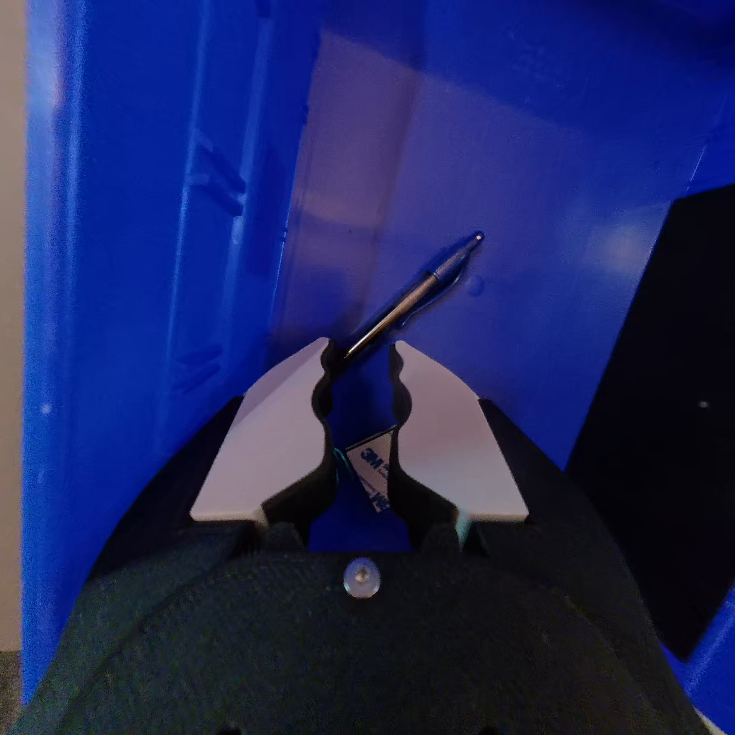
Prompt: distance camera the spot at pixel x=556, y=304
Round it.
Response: Roughly 0.16 metres

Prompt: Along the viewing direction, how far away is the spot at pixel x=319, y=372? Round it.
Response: Roughly 0.11 metres

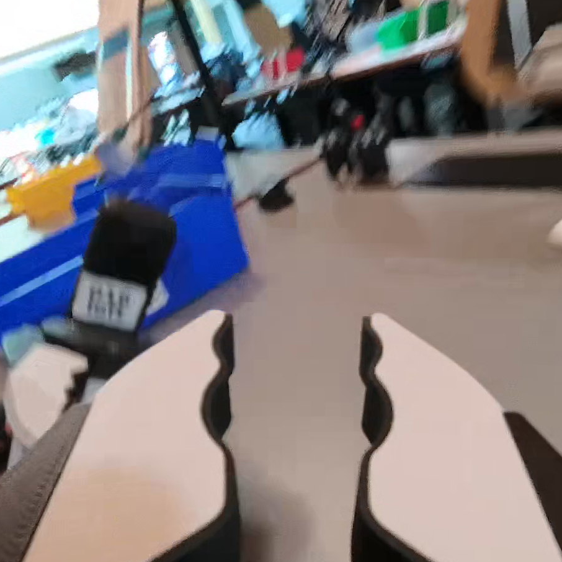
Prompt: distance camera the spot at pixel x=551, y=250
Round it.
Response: Roughly 0.41 metres

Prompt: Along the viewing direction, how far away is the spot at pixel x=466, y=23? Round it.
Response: Roughly 0.41 metres

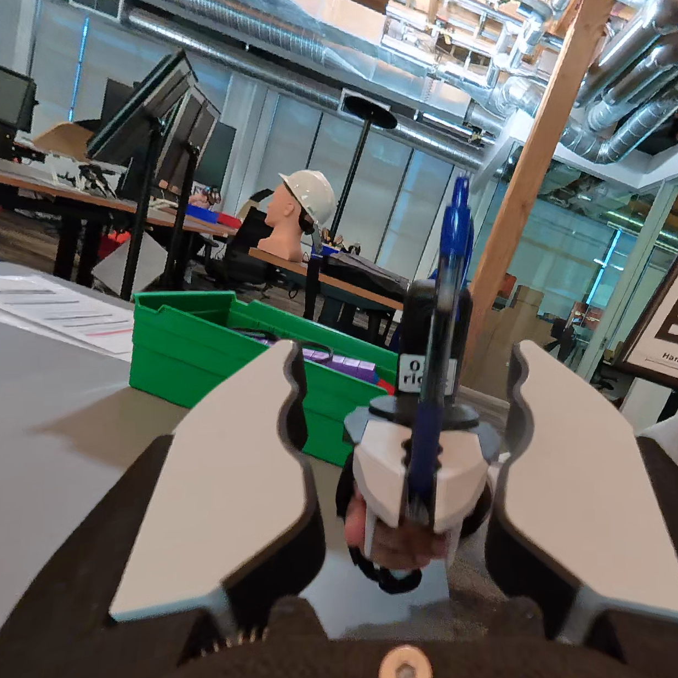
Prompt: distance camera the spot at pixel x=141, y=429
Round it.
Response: Roughly 0.44 metres

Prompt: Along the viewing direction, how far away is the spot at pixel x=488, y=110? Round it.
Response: Roughly 4.74 metres

